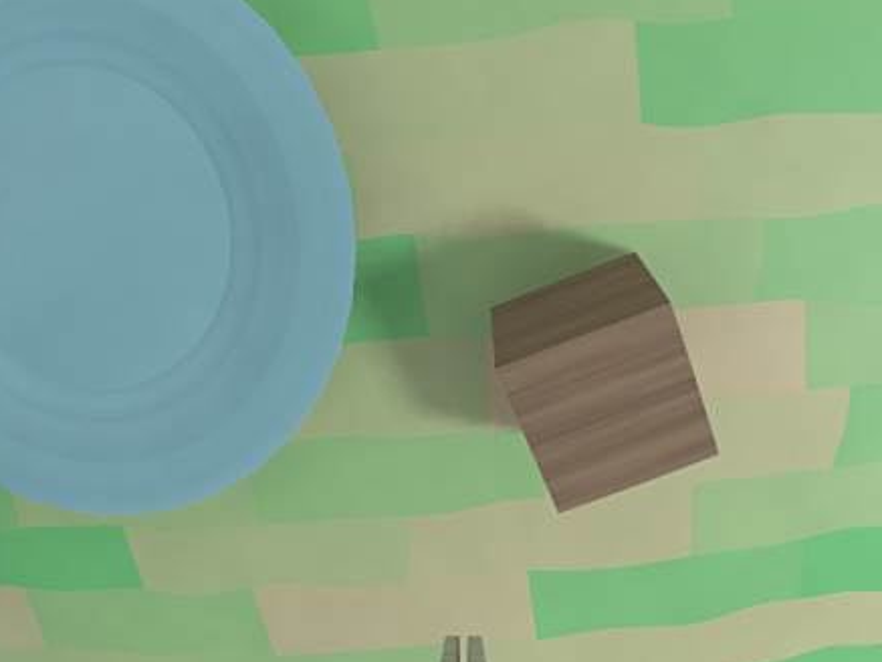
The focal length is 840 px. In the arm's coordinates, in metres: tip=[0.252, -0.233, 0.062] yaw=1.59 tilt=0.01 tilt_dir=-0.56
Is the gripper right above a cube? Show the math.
Cube: at (600, 382)
Going straight down, the gripper lands at: (466, 297)
Gap right in the image: about 0.036 m
Gap up in the image: about -0.007 m
Image right, in the arm's axes = (cos(yaw), sin(yaw)) = (cos(1.59), sin(1.59)) = (-0.019, 1.000)
Image up, in the arm's axes = (-sin(yaw), cos(yaw)) = (-1.000, -0.019)
Move = gap right * image right + gap up * image up = 0.036 * (-0.019, 1.000) + (-0.007) * (-1.000, -0.019) = (0.006, 0.036) m
Goal = tip + move = (0.252, -0.233) + (0.006, 0.036) = (0.258, -0.197) m
Distance to move = sqrt(0.006^2 + 0.036^2) = 0.036 m
Lined up (within 0.02 m)? 0.036 >= 0.02, so no
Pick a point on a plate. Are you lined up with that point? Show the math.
Plate: at (91, 223)
Going straight down, the gripper lands at: (466, 297)
Gap right in the image: about -0.120 m
Gap up in the image: about 0.027 m
Image right, in the arm's axes = (cos(yaw), sin(yaw)) = (cos(1.59), sin(1.59)) = (-0.019, 1.000)
Image up, in the arm's axes = (-sin(yaw), cos(yaw)) = (-1.000, -0.019)
Move = gap right * image right + gap up * image up = -0.120 * (-0.019, 1.000) + 0.027 * (-1.000, -0.019) = (-0.025, -0.121) m
Goal = tip + move = (0.252, -0.233) + (-0.025, -0.121) = (0.227, -0.354) m
Distance to move = sqrt((-0.025)^2 + (-0.121)^2) = 0.124 m
Lined up (within 0.02 m)? 0.124 >= 0.02, so no
